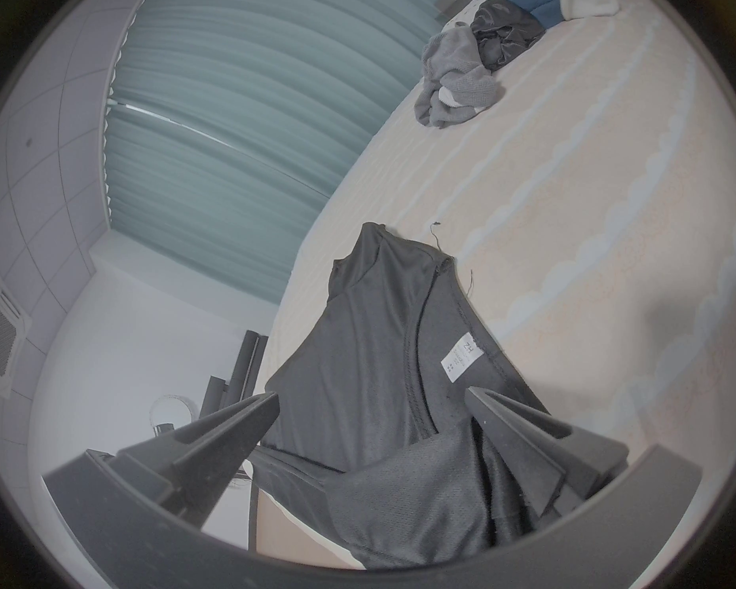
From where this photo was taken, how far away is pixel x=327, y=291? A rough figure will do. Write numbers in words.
forty-five centimetres

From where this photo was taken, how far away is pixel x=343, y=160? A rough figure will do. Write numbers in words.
one hundred thirty-one centimetres

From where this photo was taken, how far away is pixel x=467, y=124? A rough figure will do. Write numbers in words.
twenty-three centimetres

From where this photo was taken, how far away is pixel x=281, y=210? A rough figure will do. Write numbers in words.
one hundred fifty-nine centimetres

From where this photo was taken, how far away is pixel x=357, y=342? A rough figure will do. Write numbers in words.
twenty-five centimetres

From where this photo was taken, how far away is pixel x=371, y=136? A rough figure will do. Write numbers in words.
one hundred eighteen centimetres

